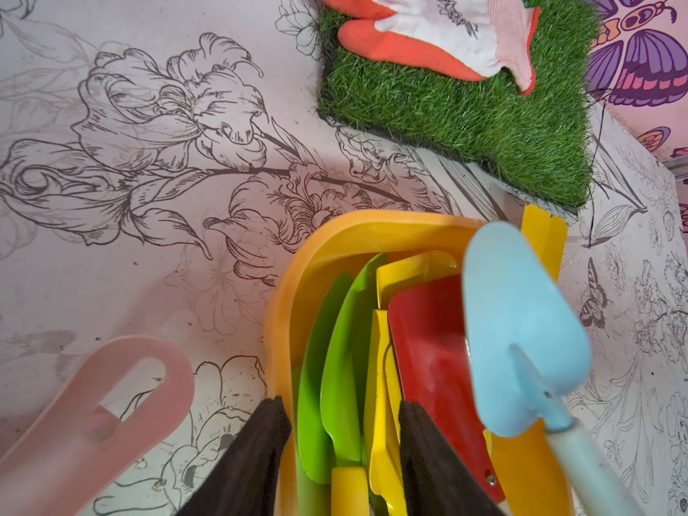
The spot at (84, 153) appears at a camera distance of 13.5 centimetres.
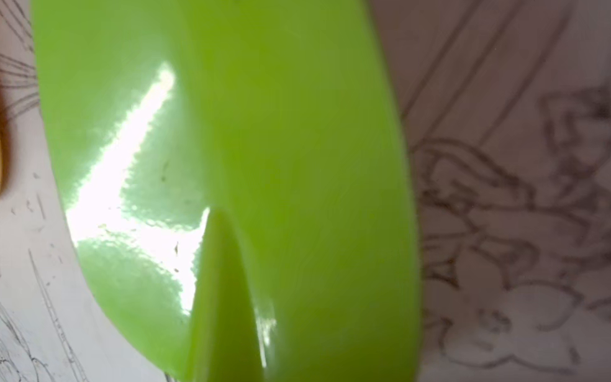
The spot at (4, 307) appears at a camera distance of 16.1 centimetres.
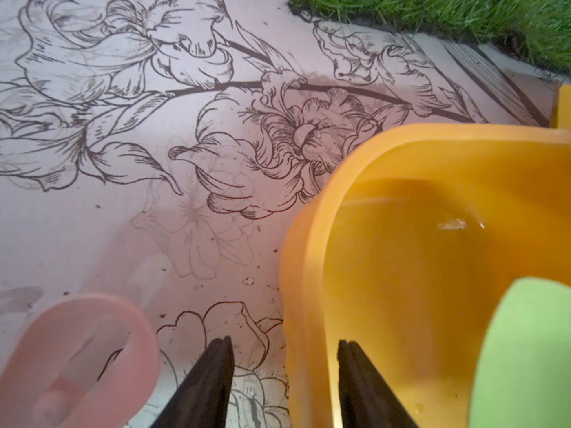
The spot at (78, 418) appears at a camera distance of 8.1 centimetres.
